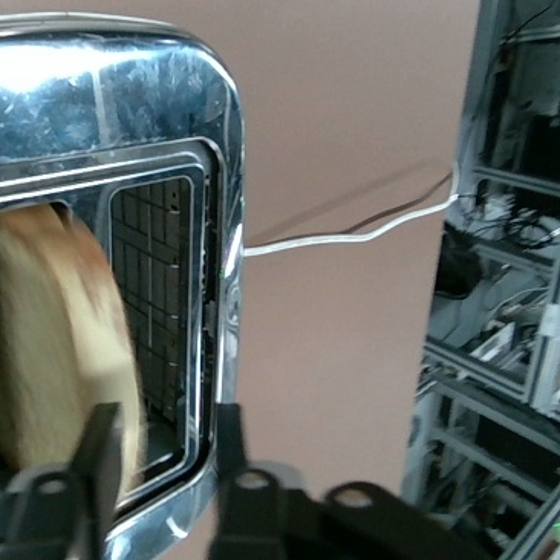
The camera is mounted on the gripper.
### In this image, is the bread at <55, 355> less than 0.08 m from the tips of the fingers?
yes

